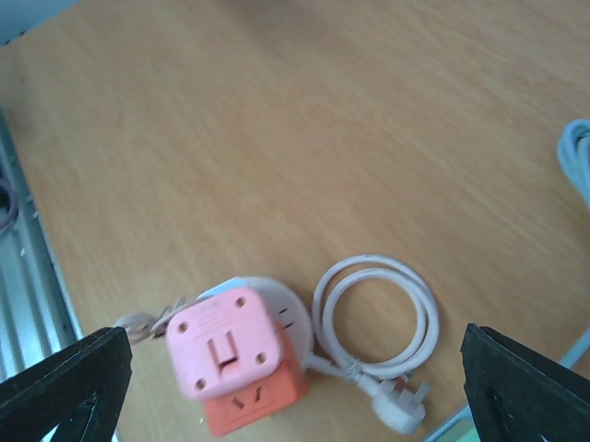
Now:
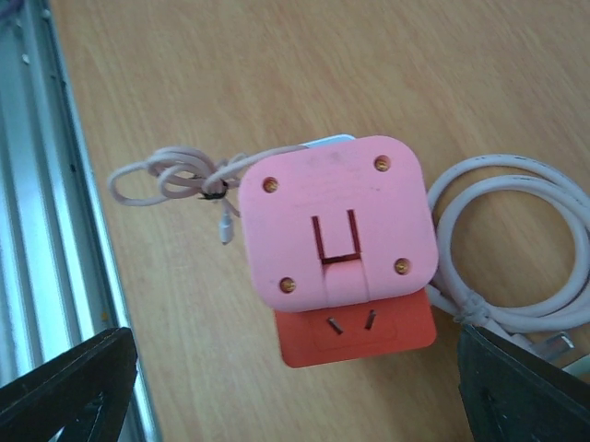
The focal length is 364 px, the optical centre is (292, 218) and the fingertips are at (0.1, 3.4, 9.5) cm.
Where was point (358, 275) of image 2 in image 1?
[239, 369]
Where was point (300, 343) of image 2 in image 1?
[219, 419]
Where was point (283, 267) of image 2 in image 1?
[196, 374]
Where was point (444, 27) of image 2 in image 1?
[307, 176]
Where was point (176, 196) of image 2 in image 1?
[137, 341]
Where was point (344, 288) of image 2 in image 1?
[233, 379]
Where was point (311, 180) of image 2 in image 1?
[204, 320]
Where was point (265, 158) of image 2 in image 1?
[179, 312]
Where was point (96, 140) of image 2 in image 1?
[80, 303]
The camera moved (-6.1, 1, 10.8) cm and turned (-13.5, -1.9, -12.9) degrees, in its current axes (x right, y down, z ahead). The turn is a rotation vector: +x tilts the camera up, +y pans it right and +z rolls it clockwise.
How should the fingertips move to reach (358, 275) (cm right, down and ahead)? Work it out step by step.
In image 1: (239, 369)
Lens distortion: small
With the camera's turn undone = (239, 369) rotated by (13.5, 1.9, 12.9) degrees = (233, 263)
Disparity in x = 233 - 358 = -125 px
Pixels from centre = 233 - 292 = -59 px
Depth = (focal length × move right - pixels from centre × move ahead) / disparity = (364 × (-6.1) - (-59) × 10.8) / (-125) = (-2220.4 - (-637.2)) / (-125) = -1583.2 / (-125) = 12.7 cm
Right of the camera = (x - centre x) × depth / focal length = (358 - 292) × 12.7 / 364 = 2.3 cm
Down from the camera = (y - centre y) × depth / focal length = (275 - 218) × 12.7 / 364 = 2.0 cm
Offset = (right, down, depth) - fingertips = (2.3, 2.0, 12.7) - (0.1, 3.4, 9.5) = (2.2, -1.4, 3.2) cm
Between the fingers? no
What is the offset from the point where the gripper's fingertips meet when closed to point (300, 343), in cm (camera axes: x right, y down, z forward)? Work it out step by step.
In image 1: (219, 419)
Lens distortion: small
With the camera's turn undone = (219, 419) rotated by (13.5, 1.9, 12.9) degrees = (207, 301)
Disparity in x = 207 - 300 = -93 px
Pixels from centre = 207 - 292 = -85 px
Depth = (focal length × move right - pixels from centre × move ahead) / disparity = (364 × (-6.1) - (-85) × 10.8) / (-93) = (-2220.4 - (-918)) / (-93) = -1302.4 / (-93) = 14.0 cm
Right of the camera = (x - centre x) × depth / focal length = (300 - 292) × 14.0 / 364 = 0.3 cm
Down from the camera = (y - centre y) × depth / focal length = (343 - 218) × 14.0 / 364 = 4.8 cm
Offset = (right, down, depth) - fingertips = (0.3, 4.8, 14.0) - (0.1, 3.4, 9.5) = (0.2, 1.4, 4.5) cm
Between the fingers? no
